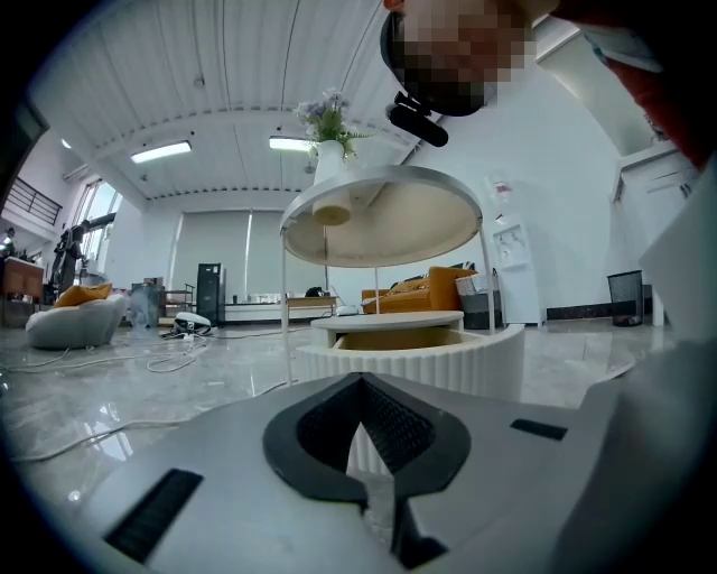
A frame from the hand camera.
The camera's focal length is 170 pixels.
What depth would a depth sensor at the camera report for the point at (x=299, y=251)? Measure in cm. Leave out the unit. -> 50.2
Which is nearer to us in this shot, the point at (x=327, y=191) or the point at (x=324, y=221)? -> point at (x=327, y=191)
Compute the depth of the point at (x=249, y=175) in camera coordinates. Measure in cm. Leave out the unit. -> 253.1
